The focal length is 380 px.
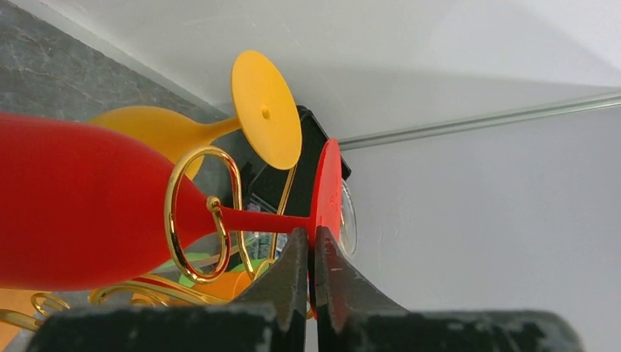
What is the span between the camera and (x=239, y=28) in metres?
0.562

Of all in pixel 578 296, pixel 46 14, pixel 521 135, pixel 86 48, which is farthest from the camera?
pixel 521 135

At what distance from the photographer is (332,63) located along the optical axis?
2.221 ft

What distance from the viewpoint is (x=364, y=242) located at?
1.038 m

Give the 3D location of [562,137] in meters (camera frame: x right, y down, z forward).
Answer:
(0.623, -0.095, 0.911)

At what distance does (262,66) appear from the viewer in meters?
0.241

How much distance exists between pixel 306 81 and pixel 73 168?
24.27 inches

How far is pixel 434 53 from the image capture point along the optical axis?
666mm

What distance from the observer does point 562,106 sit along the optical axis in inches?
35.85

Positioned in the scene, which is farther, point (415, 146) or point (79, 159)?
point (415, 146)

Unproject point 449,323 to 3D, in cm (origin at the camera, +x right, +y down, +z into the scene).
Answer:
(1.2, 1.3, 3.2)

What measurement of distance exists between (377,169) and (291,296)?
1.010 m

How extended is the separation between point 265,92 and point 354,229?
853mm

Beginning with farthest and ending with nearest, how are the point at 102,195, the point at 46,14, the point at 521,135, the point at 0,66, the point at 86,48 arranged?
the point at 521,135, the point at 86,48, the point at 46,14, the point at 0,66, the point at 102,195

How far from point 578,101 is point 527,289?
47.0 cm

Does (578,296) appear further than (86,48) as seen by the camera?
Yes

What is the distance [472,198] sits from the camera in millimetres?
961

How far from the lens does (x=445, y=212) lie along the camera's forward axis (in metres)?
0.977

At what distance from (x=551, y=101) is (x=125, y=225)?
1024mm

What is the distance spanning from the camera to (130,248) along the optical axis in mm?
159

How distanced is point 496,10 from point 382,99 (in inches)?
12.53

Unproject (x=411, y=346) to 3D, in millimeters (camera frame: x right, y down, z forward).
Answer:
(8, 14, 31)

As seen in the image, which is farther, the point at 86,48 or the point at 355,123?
the point at 355,123
